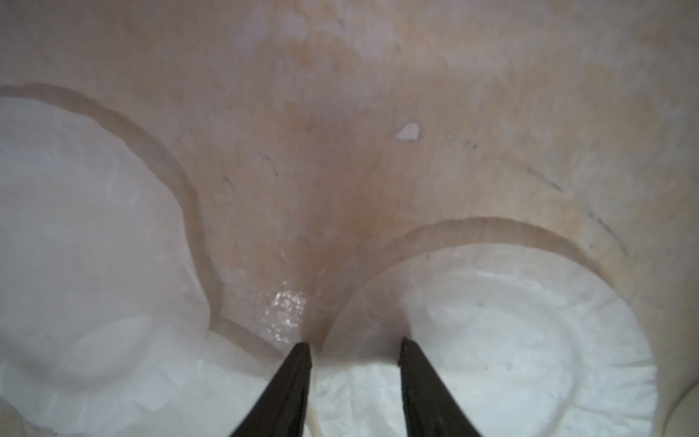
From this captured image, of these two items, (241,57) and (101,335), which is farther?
(101,335)

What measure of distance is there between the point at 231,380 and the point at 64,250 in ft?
0.26

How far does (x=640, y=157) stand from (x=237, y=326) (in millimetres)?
151

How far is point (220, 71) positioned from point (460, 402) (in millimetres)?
144

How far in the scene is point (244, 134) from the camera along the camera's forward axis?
82 mm

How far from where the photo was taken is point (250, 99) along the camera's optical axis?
0.263 ft

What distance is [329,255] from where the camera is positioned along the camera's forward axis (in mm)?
90

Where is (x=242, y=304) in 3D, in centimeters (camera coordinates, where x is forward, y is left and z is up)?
(9.5, 4.3, -3.2)

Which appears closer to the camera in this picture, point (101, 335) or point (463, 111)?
point (463, 111)

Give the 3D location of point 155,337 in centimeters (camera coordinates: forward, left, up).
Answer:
(9.7, 7.8, -4.5)

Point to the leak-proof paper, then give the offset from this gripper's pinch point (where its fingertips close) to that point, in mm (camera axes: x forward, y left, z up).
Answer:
[510, 341], offset (-4, -59, 7)

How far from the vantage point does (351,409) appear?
0.10 metres

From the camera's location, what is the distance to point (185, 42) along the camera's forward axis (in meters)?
0.08

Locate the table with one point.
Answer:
(341, 113)

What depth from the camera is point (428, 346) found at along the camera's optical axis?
0.09 m

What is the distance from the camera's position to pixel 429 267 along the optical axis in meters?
0.09

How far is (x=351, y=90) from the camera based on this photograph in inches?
3.08

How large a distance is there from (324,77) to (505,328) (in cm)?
10.4
